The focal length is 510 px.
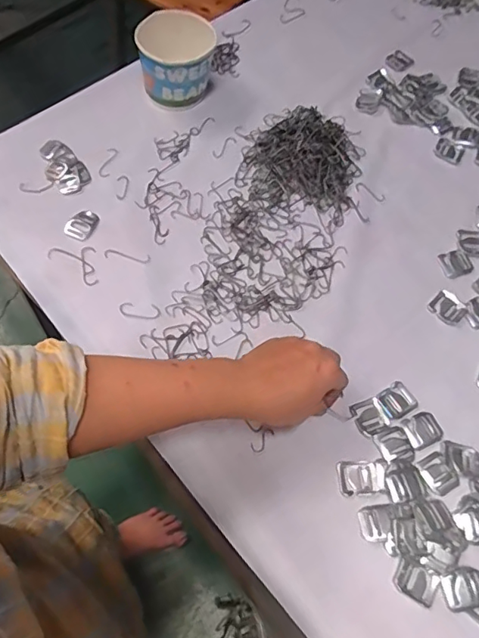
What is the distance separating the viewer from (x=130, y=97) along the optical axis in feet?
2.12

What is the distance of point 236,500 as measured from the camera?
0.47m

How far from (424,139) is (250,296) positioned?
32.3 centimetres

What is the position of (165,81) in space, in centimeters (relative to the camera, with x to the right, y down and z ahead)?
(-9.0, -28.5, 61.3)

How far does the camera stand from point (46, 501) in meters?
0.49

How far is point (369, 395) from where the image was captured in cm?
51.3

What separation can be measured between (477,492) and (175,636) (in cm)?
83.9

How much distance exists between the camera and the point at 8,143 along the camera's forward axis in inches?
23.88

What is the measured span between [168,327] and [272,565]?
244mm

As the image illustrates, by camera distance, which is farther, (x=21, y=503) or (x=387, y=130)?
(x=387, y=130)

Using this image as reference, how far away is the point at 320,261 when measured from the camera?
57.6 cm

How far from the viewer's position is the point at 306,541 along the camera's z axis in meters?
0.46

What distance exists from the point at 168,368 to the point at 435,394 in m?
0.29

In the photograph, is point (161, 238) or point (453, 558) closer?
point (453, 558)

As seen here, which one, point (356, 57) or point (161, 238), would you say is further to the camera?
point (356, 57)

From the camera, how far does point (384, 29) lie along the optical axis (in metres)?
0.75

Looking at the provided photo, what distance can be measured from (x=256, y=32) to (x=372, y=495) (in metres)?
0.63

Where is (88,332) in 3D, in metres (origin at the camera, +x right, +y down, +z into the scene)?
(-0.154, 0.013, 0.506)

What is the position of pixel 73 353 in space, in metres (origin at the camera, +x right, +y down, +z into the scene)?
(-0.117, 0.024, 0.350)

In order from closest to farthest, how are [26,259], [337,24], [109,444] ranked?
[109,444], [26,259], [337,24]

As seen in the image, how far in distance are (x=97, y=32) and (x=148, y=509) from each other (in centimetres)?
134.4

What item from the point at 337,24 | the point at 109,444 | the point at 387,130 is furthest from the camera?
the point at 337,24

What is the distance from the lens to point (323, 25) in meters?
0.75
